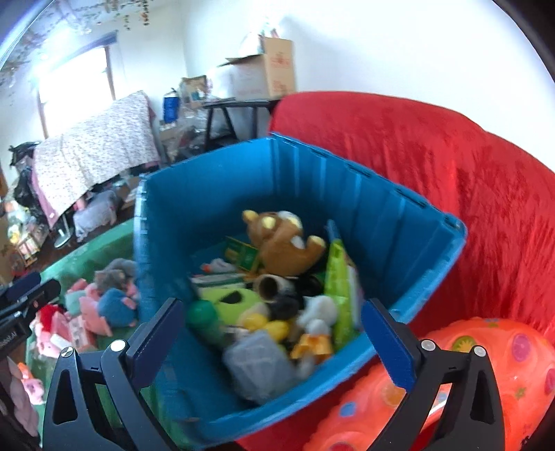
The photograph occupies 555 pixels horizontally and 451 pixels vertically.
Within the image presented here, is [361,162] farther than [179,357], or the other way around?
[361,162]

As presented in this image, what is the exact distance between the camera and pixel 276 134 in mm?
557

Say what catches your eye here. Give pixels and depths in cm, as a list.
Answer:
- brown bear (284,246): 36.8 cm
- blue bin (434,222): 25.6 cm

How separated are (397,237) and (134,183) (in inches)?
88.66

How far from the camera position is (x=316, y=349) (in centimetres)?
20.4

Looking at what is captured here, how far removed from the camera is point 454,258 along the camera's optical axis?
19.9cm

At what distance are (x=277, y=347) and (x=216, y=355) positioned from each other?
0.292 feet

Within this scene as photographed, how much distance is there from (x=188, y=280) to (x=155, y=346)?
0.335m

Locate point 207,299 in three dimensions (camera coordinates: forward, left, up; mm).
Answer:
(283, 93, -89)

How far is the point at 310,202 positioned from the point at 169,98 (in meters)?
2.561

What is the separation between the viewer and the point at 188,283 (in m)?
0.370

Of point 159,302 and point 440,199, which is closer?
point 159,302

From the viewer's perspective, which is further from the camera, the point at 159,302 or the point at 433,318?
the point at 433,318

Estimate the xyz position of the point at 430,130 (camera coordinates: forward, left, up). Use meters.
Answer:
(0.321, -0.332, 0.225)

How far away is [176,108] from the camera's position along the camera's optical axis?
6.906 feet

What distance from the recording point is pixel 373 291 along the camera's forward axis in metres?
0.415

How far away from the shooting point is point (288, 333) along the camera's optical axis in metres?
0.262

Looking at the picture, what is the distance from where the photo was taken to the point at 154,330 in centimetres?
7.5
